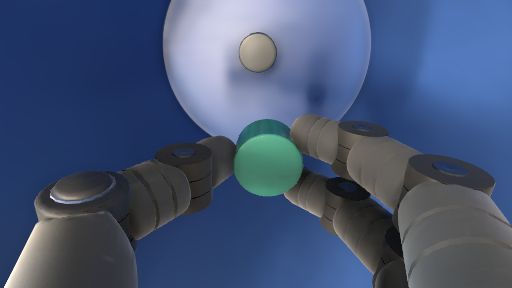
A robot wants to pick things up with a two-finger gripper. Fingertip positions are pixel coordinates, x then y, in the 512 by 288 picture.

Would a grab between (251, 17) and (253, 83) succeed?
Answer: Yes

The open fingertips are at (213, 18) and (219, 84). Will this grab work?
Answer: No

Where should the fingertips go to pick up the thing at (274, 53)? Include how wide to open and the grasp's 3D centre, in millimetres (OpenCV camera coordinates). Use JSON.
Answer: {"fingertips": [[229, 43], [286, 59]], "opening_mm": 57, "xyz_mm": [2, -88, 273]}

